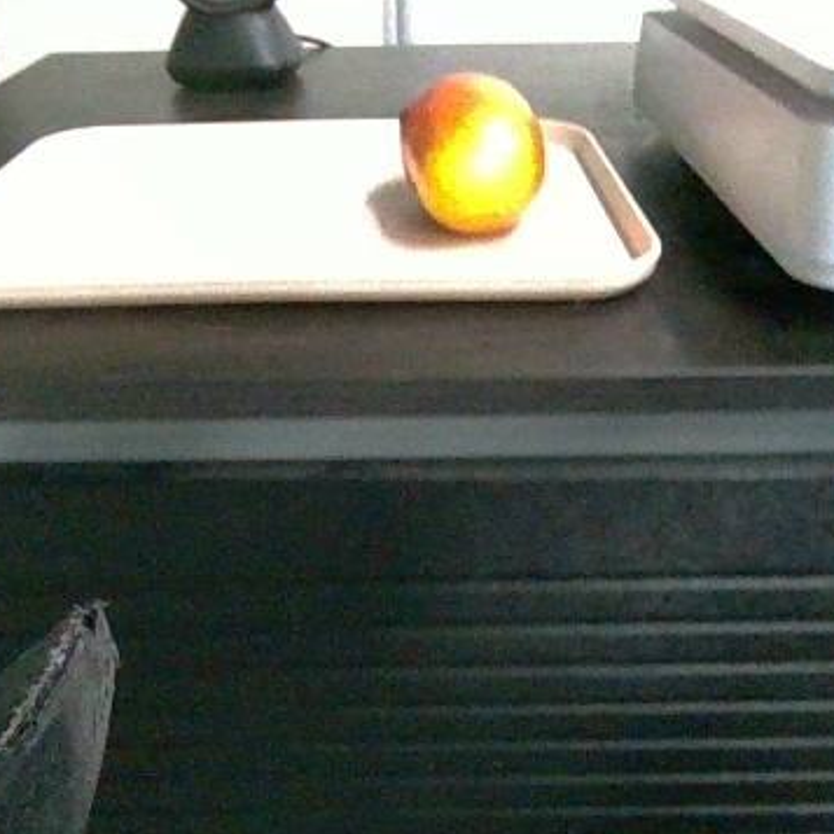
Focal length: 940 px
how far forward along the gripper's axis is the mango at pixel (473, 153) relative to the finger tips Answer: ~0.306 metres
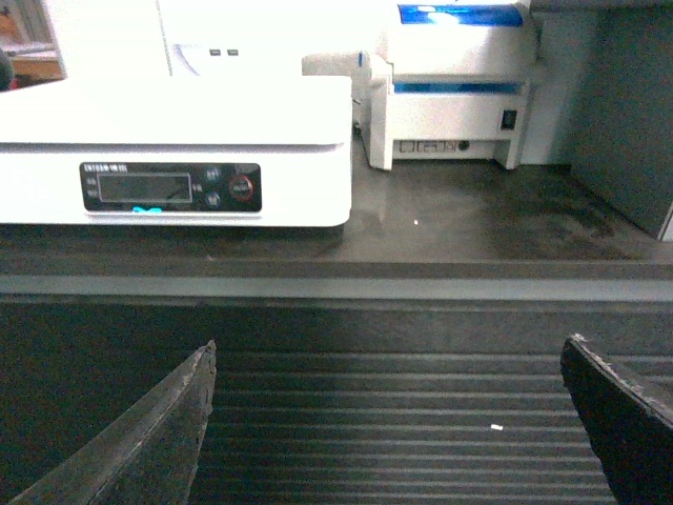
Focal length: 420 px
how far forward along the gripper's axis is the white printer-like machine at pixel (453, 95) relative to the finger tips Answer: ~0.395 metres
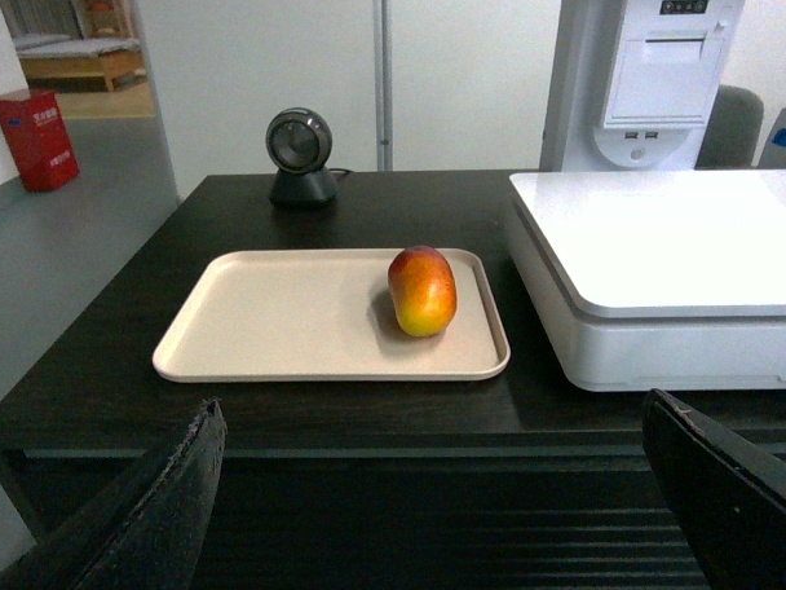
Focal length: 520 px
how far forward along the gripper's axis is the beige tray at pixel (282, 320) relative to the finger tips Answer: ~0.342 metres
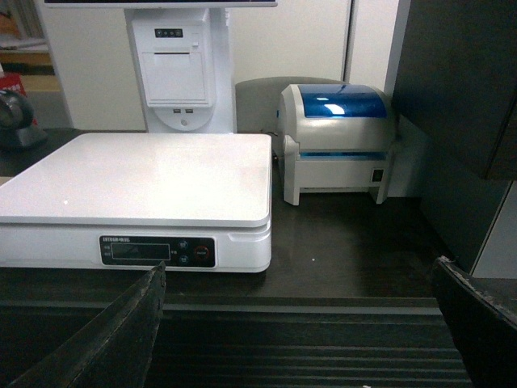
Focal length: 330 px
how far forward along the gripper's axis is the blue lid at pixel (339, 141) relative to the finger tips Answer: ~0.393 metres
